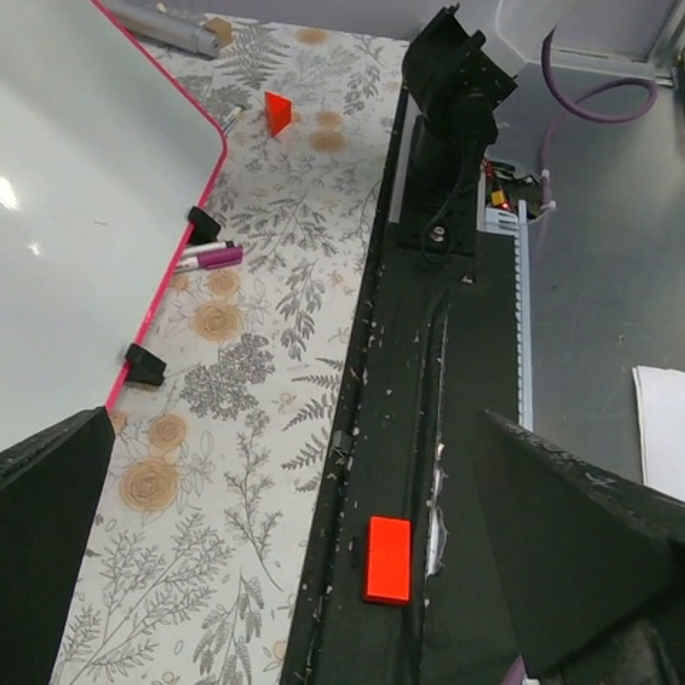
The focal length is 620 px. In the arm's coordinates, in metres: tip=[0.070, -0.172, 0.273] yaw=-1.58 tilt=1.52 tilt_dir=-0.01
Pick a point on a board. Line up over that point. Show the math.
Board: at (74, 236)
Where the gripper would land: (281, 650)
Offset right in the picture: about -0.155 m
Offset up in the picture: about 0.257 m
Picture right, in the arm's axes = (cos(yaw), sin(yaw)) = (cos(-1.58), sin(-1.58)) = (-0.009, -1.000)
Picture up, in the arm's axes = (-sin(yaw), cos(yaw)) = (1.000, -0.009)
Move = offset right * picture right + offset up * picture up = -0.155 * (-0.009, -1.000) + 0.257 * (1.000, -0.009) = (0.258, 0.153) m
Goal = tip + move = (0.070, -0.172) + (0.258, 0.153) = (0.328, -0.019) m
Distance to move = sqrt(0.258^2 + 0.153^2) = 0.300 m
Lined up to begin with (within 0.02 m)? 0.300 >= 0.02, so no
